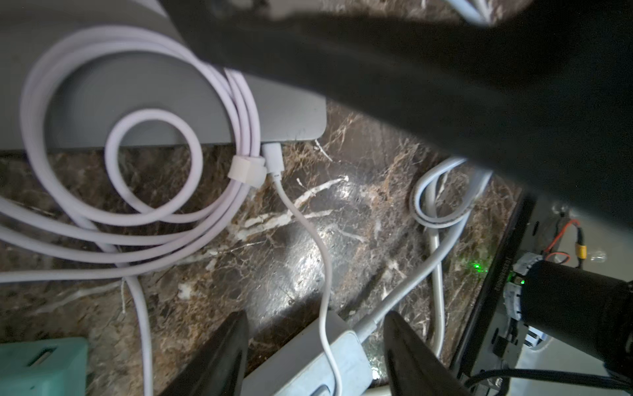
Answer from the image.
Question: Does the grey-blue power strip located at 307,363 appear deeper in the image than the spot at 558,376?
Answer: No.

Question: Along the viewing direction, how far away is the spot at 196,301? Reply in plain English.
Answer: It's roughly 12.5 cm from the lens.

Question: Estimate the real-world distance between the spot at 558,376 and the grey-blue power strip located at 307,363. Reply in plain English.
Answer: approx 19.8 cm

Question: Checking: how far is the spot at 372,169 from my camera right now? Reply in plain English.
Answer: It's 16.2 cm away.

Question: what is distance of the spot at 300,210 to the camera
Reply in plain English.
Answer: 14.4 cm or so.

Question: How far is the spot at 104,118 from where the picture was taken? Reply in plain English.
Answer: 9.4 cm.

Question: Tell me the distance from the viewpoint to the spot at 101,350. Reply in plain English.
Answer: The spot at 101,350 sits about 11.1 cm away.

